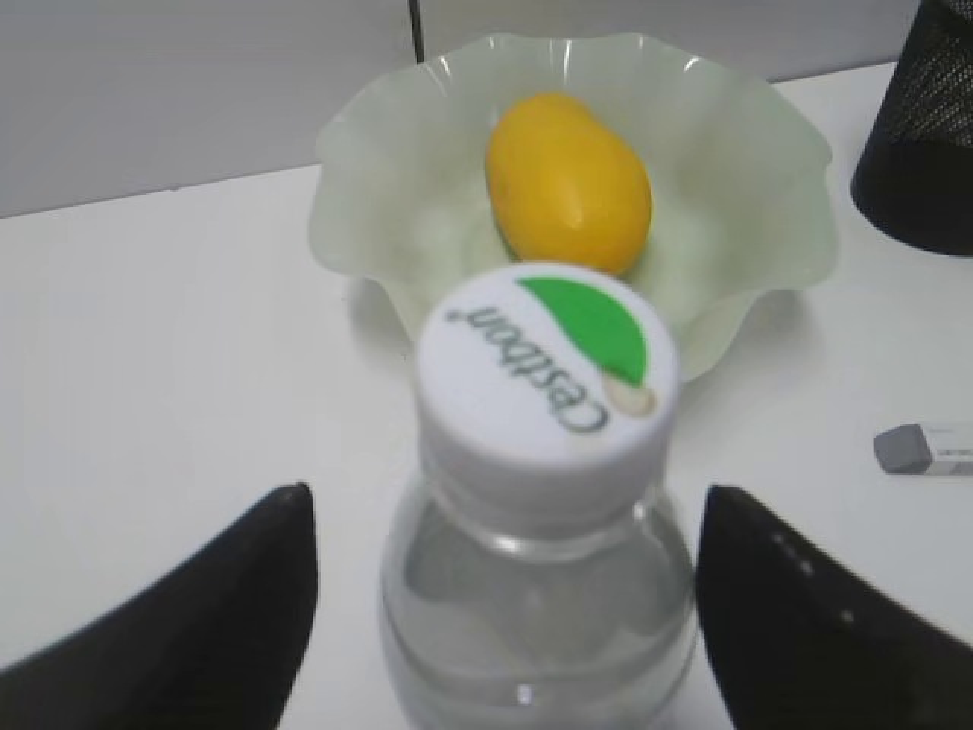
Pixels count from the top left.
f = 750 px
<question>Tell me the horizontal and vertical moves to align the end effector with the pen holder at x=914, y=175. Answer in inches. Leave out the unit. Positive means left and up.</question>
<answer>[-7.1, +1.0]</answer>
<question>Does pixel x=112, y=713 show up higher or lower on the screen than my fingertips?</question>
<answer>lower</answer>
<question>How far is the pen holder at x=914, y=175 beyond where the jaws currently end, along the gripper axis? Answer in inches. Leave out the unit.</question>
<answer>9.1</answer>
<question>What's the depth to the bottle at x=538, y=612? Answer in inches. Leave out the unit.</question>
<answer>4.4</answer>
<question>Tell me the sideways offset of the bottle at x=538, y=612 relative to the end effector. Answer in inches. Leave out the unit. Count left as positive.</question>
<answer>-0.2</answer>
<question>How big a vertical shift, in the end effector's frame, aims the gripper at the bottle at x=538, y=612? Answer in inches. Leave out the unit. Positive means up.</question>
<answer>-0.1</answer>
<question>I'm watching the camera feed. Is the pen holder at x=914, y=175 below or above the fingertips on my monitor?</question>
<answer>above</answer>
